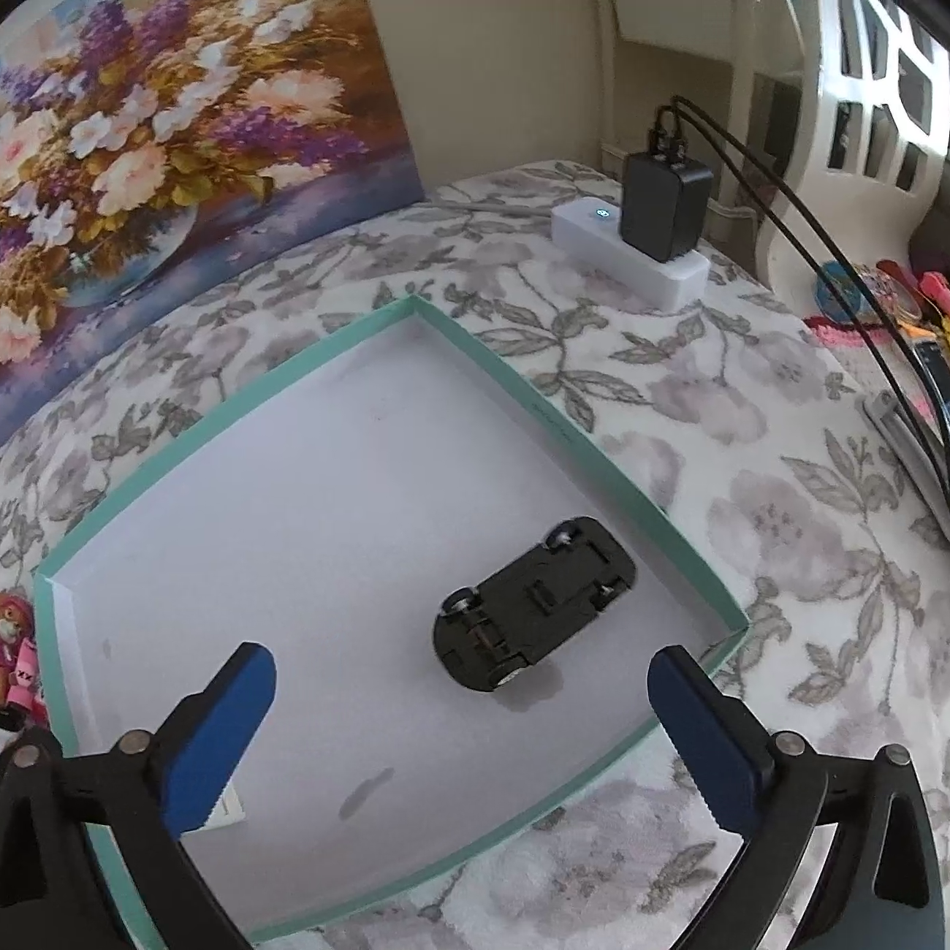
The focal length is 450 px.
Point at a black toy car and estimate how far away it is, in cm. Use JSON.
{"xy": [534, 603], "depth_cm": 15.2}
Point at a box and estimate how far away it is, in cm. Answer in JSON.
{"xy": [508, 381], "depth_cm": 20.1}
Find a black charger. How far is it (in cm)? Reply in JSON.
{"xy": [666, 202], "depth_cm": 19.0}
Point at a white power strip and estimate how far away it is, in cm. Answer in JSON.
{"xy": [677, 275], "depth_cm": 22.6}
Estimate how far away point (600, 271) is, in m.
0.269
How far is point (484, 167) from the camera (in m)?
0.392
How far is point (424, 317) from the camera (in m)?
0.237
